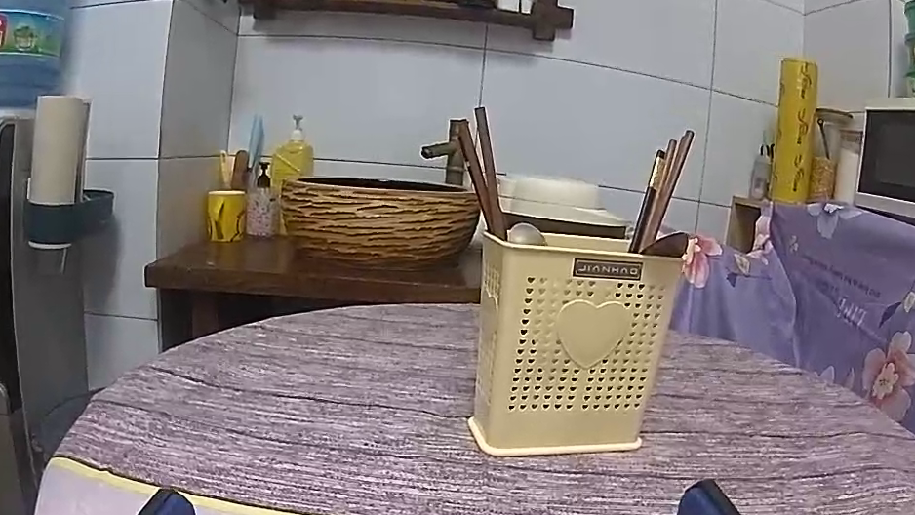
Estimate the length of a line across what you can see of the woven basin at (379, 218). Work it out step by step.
True size ≈ 14.3 cm
Opposite edges: (376, 264), (381, 181)
Size in pixels = √((381 - 376)² + (264 - 181)²) = 83 px
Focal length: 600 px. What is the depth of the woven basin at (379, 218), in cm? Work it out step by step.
Distance = focal length · true size / size in pixels = 600 · 14.3 / 83 = 103.4 cm
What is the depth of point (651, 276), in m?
0.408
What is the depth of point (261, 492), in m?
0.353
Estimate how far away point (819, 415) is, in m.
0.527
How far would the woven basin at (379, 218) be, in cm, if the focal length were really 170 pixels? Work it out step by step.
Distance = focal length · true size / size in pixels = 170 · 14.3 / 83 = 29.3 cm
